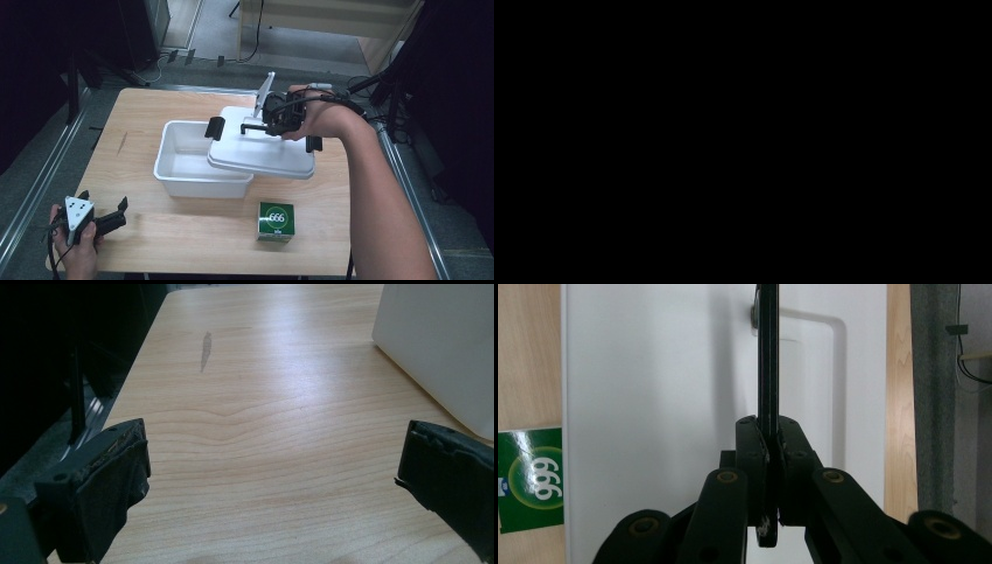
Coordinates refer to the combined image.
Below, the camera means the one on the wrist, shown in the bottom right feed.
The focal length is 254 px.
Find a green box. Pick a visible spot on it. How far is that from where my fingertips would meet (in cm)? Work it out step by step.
Where the fingertips would meet: pixel (764, 438), depth: about 11.2 cm
Green box: pixel (533, 479), depth: about 21.1 cm
Forward = object depth - fingertip depth = 21.1 - 11.2 = 9.9 cm
Right of the fingertips: about -18.6 cm
Down from the fingertips: about 4.0 cm
Total distance = sqrt(forward^2 + right^2 + down^2) = sqrt(9.9^2 + (-18.6)^2 + 4.0^2) = 21.4 cm
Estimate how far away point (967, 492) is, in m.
1.338
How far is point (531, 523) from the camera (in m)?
0.213
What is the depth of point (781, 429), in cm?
10.4
